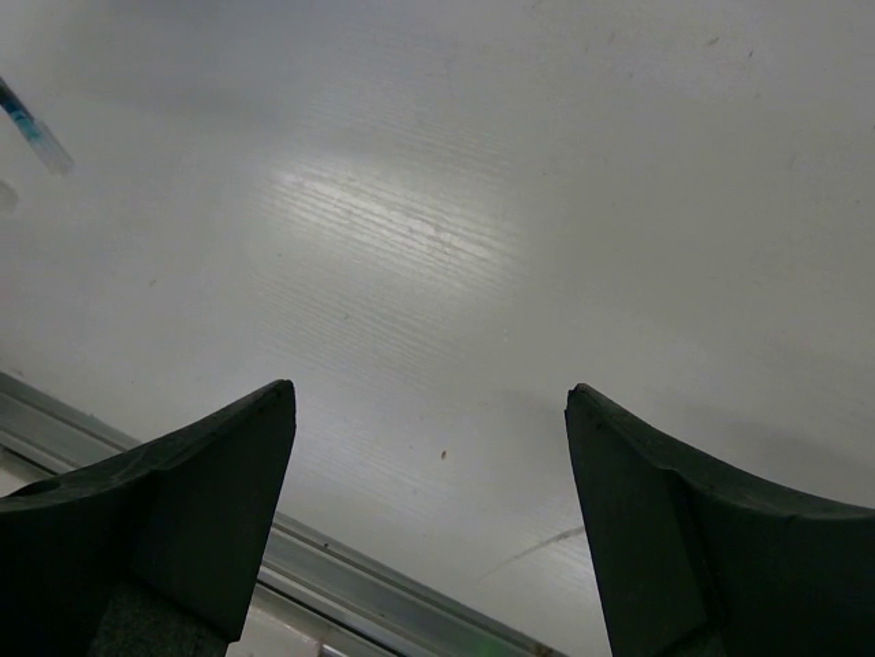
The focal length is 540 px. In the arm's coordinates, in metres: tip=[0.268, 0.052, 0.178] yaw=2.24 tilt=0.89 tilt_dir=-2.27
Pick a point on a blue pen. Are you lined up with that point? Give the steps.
Blue pen: at (34, 130)
Where the gripper would land if it went straight down: (510, 356)
Error right in the picture ≈ -0.344 m
Error up in the picture ≈ 0.156 m
Picture right, in the arm's axes = (cos(yaw), sin(yaw)) = (cos(2.24), sin(2.24)) = (-0.620, 0.784)
Picture up, in the arm's axes = (-sin(yaw), cos(yaw)) = (-0.784, -0.620)
Move = error right × picture right + error up × picture up = -0.344 × (-0.620, 0.784) + 0.156 × (-0.784, -0.620) = (0.091, -0.366) m
Goal = tip + move = (0.268, 0.052) + (0.091, -0.366) = (0.359, -0.314) m
Distance to move = √(0.091² + (-0.366)²) = 0.377 m
Lined up (within 0.02 m)? 0.377 ≥ 0.02, so no
